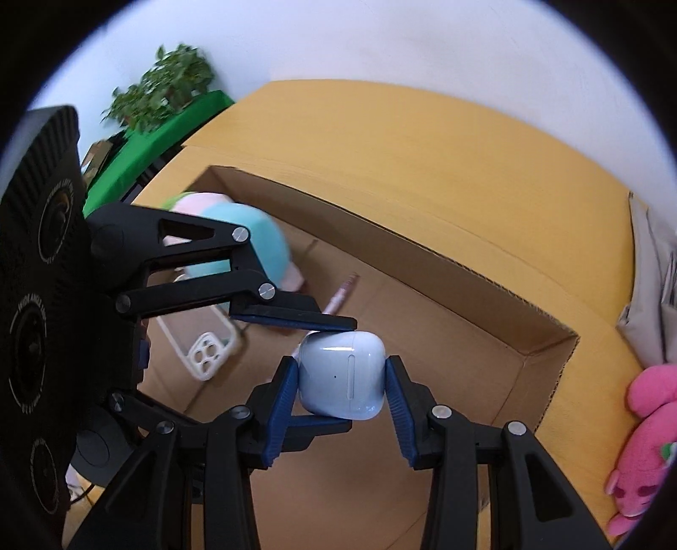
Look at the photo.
How far is pixel (491,389) from me, looking through this camera in inches?
Answer:
8 in
Is pixel (306,73) nearer to the point the photo was taken from than pixel (458,358)? Answer yes or no.
Answer:
No
From the camera, how far is pixel (468,277) in inches?
Answer:
7 in
